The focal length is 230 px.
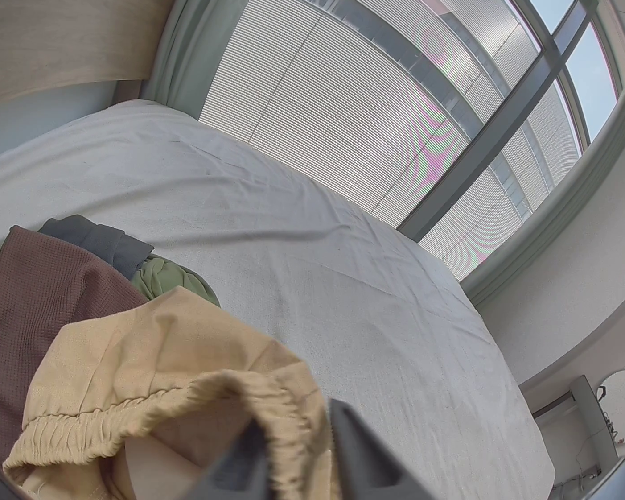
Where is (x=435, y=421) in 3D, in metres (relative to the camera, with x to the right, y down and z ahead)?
(0.239, 0.312, 0.332)

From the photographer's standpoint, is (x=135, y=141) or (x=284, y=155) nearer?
(x=135, y=141)

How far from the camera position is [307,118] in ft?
3.398

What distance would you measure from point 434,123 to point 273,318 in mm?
1340

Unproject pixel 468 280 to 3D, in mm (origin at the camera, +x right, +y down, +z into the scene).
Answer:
(1233, 206, 1623)

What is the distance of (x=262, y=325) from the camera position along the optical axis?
0.970 ft

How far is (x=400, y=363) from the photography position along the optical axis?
1.315 feet

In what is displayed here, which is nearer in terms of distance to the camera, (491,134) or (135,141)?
(135,141)

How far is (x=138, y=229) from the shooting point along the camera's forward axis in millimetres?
284

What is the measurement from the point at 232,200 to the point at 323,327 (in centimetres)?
33.4

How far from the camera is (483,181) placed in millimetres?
1249

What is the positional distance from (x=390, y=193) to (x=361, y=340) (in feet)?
3.728

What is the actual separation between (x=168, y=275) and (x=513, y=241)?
2.051 m

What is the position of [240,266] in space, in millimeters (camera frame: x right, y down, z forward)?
(-115, 25, 356)

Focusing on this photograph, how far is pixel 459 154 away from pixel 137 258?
1605 millimetres

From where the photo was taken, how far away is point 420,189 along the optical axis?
4.429 ft

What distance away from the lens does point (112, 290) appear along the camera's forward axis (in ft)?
0.507

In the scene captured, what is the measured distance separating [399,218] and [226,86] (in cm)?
120.7

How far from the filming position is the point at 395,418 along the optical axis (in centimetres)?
29.4

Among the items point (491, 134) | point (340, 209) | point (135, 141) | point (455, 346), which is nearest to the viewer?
point (135, 141)

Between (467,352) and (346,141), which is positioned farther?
(346,141)

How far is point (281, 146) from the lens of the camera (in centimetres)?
109.0

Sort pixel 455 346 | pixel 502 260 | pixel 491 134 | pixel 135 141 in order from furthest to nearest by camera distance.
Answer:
pixel 502 260 > pixel 491 134 > pixel 455 346 > pixel 135 141
